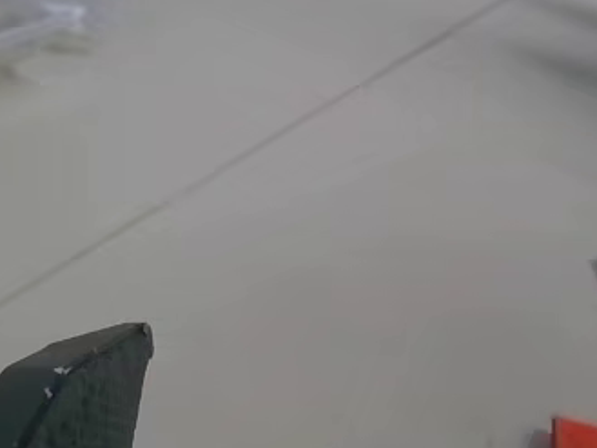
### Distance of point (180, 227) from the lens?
27.6cm

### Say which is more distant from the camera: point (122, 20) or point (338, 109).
Point (122, 20)

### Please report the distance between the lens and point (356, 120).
33.2cm

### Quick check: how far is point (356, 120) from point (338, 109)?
1.4cm

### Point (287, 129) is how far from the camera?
32.9cm

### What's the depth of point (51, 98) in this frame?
36.1cm

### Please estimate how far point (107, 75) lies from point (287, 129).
11.0cm

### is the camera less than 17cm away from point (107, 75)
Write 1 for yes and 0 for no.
0

